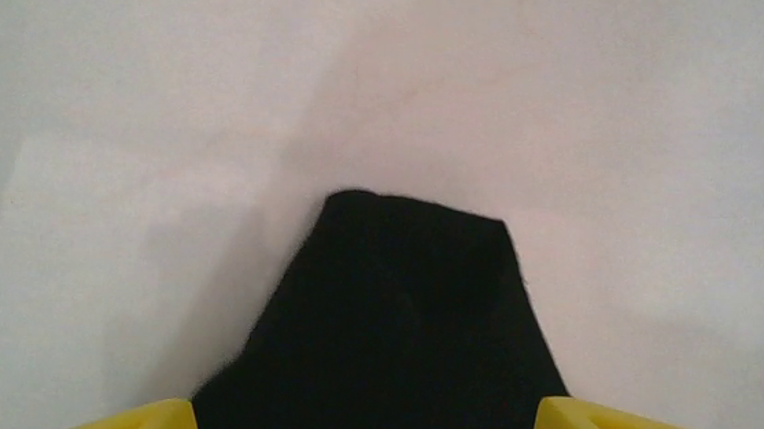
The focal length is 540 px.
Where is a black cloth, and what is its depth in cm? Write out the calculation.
Position in the image: (366, 425)
Opposite edges: (225, 369), (563, 392)
Span in the image = √((563 − 225)² + (392 − 369)²) = 339 px
Physical span ≈ 10.2 cm
Distance from the camera = focal length × physical span / span in the image = 540 × 10.2 / 339 = 16.2 cm
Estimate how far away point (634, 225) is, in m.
0.178
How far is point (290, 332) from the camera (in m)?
0.146
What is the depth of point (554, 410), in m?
0.085
